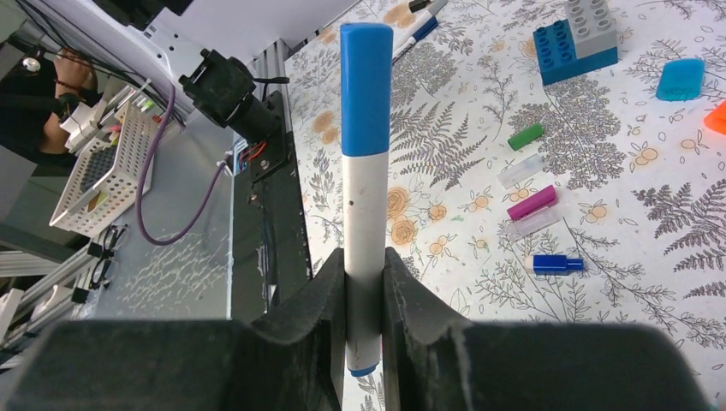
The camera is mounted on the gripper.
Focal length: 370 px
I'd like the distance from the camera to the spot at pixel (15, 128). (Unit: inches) Around 52.5 in.
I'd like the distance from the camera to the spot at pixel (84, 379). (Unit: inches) Around 1.2 in.
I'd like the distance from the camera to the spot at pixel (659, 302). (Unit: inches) Around 9.4 in.
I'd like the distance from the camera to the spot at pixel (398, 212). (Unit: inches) Around 15.4 in.
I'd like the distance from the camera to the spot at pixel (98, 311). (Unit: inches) Around 25.1 in.
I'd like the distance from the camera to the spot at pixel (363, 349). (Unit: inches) Around 4.9 in.
